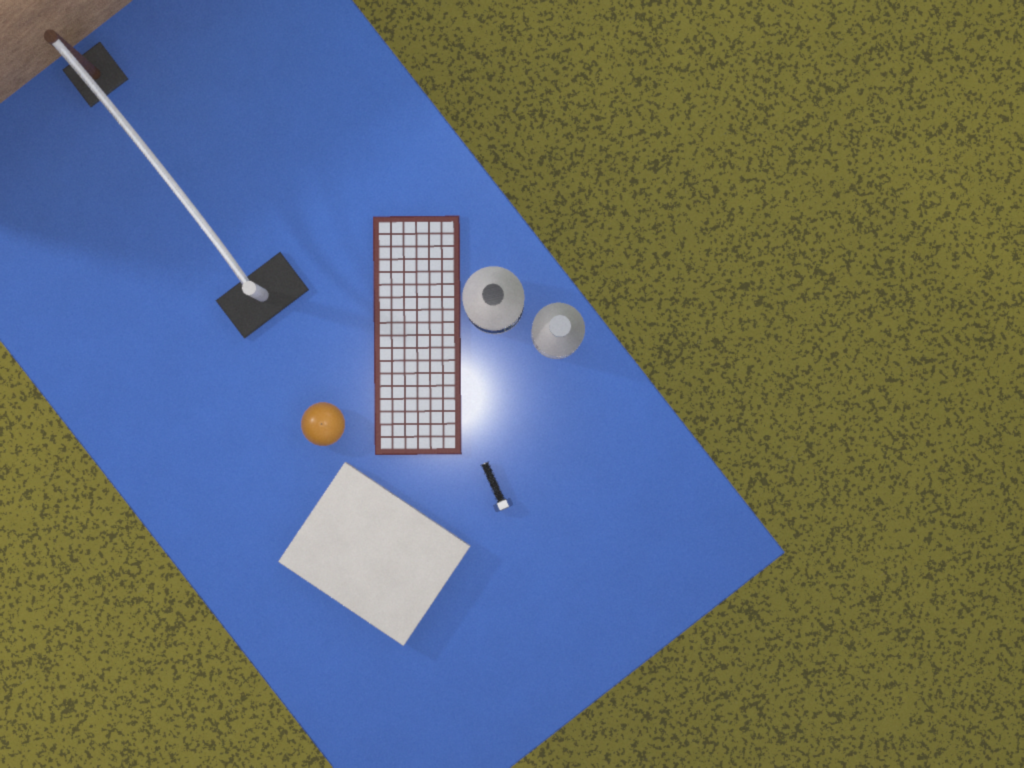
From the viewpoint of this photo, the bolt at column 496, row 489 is 395 centimeters away.
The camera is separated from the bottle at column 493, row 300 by 366 centimeters.
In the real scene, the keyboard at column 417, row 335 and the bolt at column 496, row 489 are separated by 26 centimeters, point to point.
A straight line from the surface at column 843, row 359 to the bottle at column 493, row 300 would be 113 centimeters long.
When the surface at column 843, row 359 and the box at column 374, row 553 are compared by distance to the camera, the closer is the box at column 374, row 553.
